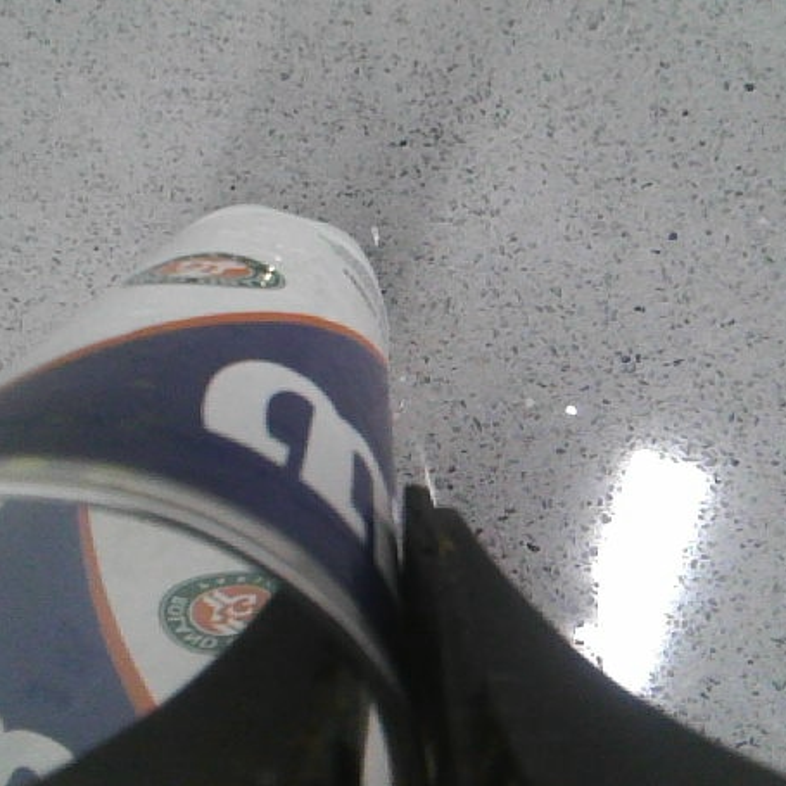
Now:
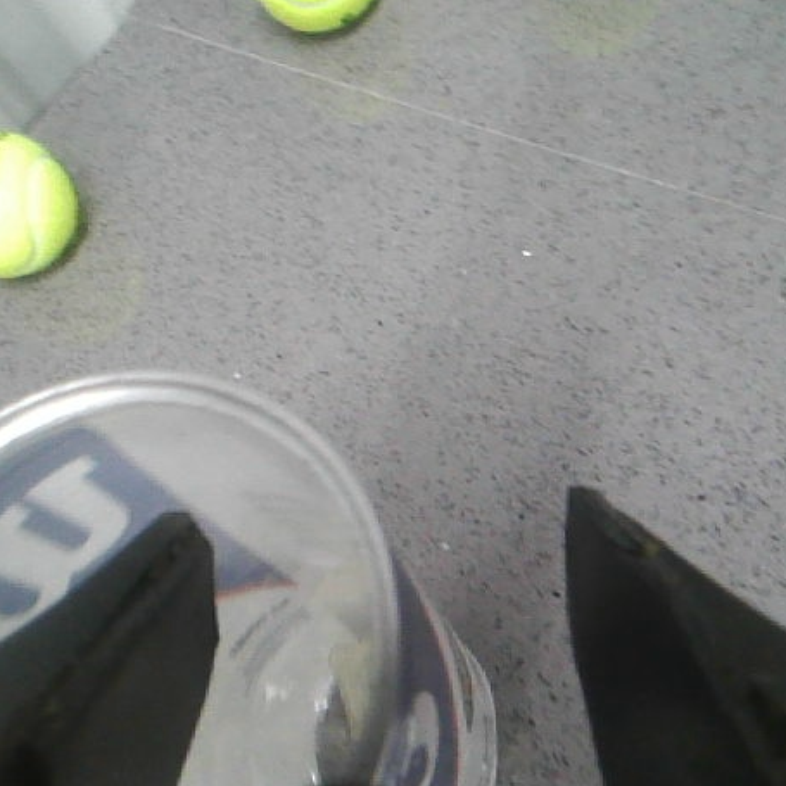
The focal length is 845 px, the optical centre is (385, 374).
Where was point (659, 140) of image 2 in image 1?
out of view
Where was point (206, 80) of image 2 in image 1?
out of view
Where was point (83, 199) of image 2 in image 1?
out of view
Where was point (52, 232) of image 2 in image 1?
out of view
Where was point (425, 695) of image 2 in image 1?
moved
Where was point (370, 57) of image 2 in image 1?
out of view
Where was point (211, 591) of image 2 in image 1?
on the gripper
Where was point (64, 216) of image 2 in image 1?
out of view
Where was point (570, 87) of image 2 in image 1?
out of view
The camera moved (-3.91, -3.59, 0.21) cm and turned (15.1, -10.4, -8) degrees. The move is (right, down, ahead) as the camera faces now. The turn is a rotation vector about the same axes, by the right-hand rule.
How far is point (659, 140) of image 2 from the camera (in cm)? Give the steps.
In image 1: out of view, so can't triangulate
Depth by eye ~ 36.4 cm
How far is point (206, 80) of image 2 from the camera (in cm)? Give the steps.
In image 1: out of view, so can't triangulate
Depth by eye ~ 45.0 cm
